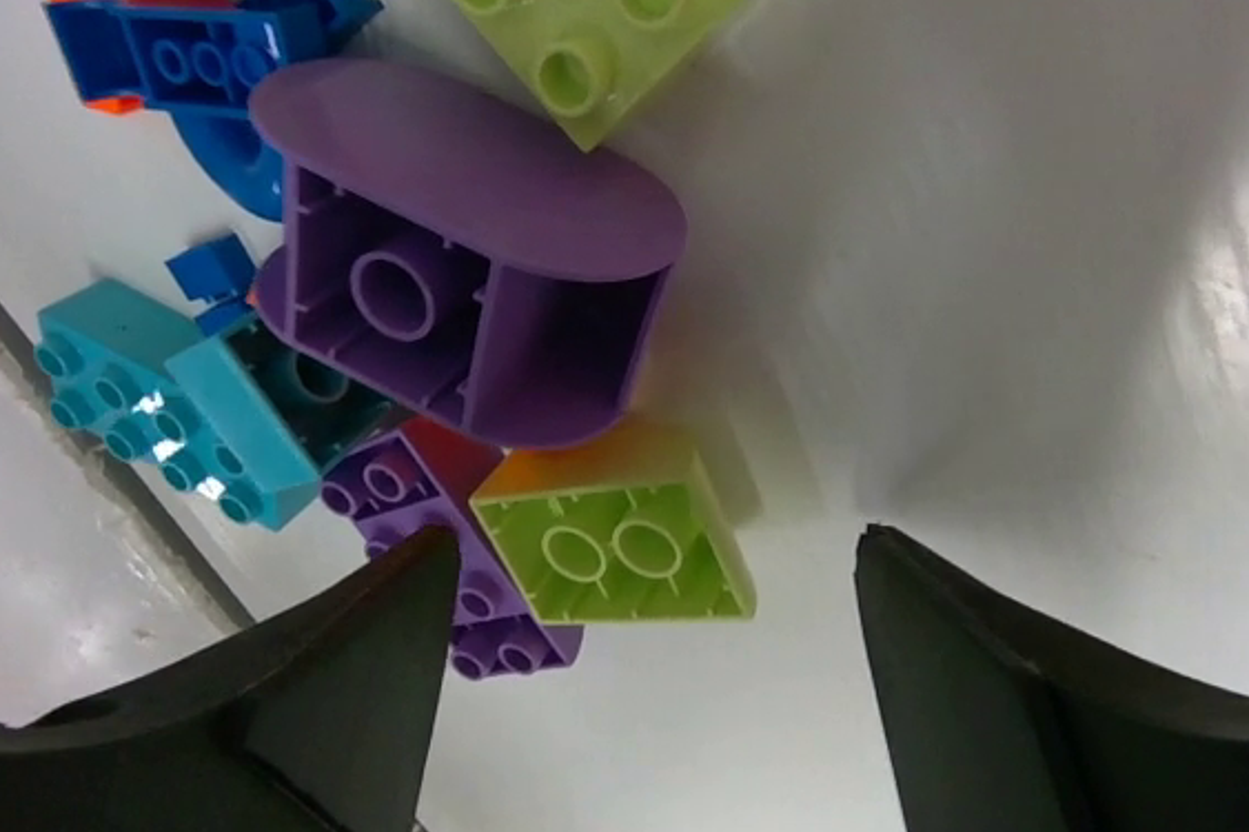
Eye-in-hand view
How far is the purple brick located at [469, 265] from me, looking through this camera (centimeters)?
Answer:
From the viewpoint of this photo, the purple brick located at [469, 265] is 11.6 centimeters away.
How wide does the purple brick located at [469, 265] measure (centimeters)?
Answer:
To fit around the purple brick located at [469, 265], the fingers should spread 5.2 centimeters.
